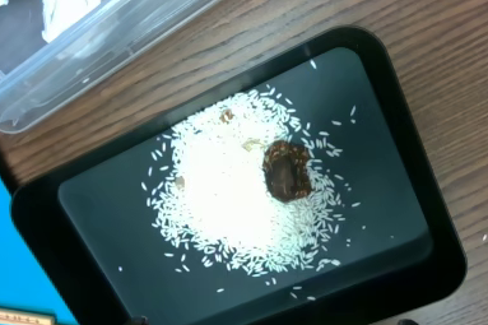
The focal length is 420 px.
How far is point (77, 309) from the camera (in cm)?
31.0
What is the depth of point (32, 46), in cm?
28.5
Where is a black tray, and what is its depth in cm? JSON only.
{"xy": [391, 281], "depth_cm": 31.1}
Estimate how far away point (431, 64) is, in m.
0.272
